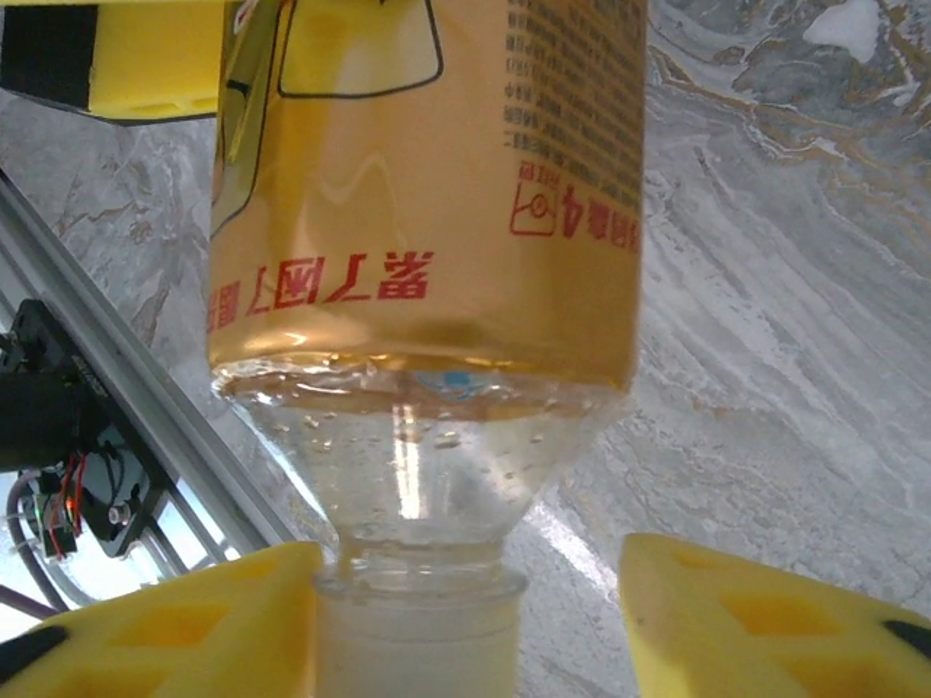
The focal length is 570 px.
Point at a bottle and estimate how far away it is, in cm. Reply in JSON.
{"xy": [425, 243], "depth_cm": 6.7}
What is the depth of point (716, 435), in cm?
19.1
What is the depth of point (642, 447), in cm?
20.3
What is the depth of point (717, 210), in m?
0.192
